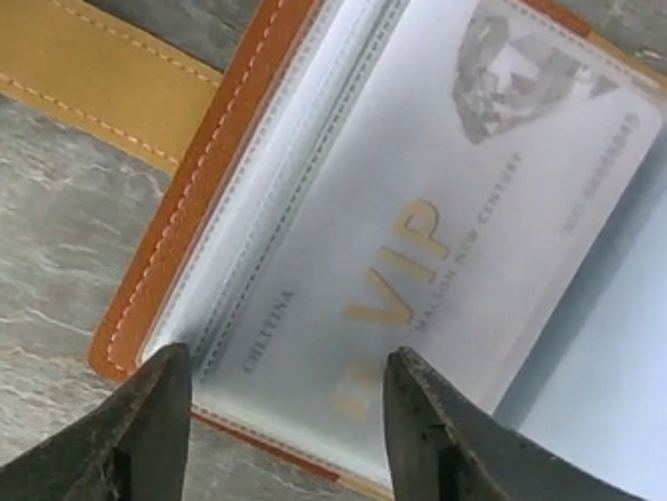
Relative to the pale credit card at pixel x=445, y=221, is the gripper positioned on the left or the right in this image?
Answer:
Left.
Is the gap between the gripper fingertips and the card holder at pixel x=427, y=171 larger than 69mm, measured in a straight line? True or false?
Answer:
False.
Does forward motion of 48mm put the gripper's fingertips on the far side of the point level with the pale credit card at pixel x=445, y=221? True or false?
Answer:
True.
